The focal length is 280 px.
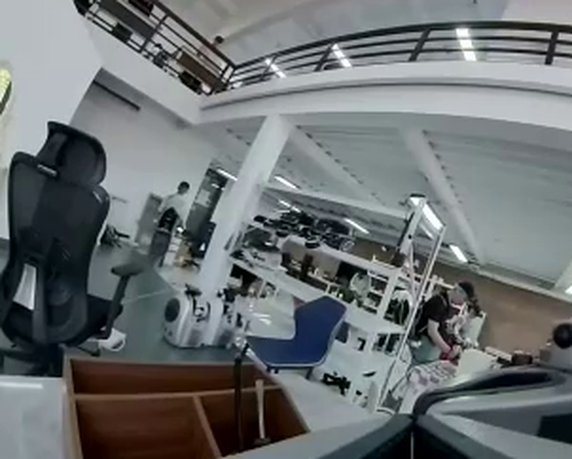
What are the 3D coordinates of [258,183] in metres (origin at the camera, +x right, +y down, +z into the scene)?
(-0.315, -0.521, 3.440)

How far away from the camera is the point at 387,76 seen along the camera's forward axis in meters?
2.316

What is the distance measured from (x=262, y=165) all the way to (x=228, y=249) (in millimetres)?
996

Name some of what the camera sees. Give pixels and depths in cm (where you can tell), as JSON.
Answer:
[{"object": "container", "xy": [167, 433], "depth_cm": 21.0}, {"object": "thin shaft", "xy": [241, 389]}]

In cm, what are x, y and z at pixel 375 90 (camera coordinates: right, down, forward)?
(72.8, -130.1, 247.3)

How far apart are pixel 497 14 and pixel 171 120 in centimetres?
542.2

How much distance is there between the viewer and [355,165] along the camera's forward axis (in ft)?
14.953

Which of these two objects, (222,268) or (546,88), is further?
(222,268)

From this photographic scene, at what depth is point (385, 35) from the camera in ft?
9.837

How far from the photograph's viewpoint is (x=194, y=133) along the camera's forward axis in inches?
230.99

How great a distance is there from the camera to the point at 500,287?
4.297m

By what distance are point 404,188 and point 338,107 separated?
7.088 feet

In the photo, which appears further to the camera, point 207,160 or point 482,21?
point 207,160

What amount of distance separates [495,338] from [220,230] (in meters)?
5.015

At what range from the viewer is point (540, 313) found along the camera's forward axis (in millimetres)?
3604

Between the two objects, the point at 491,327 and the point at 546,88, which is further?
the point at 491,327

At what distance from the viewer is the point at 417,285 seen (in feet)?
6.992

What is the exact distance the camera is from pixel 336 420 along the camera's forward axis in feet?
1.807
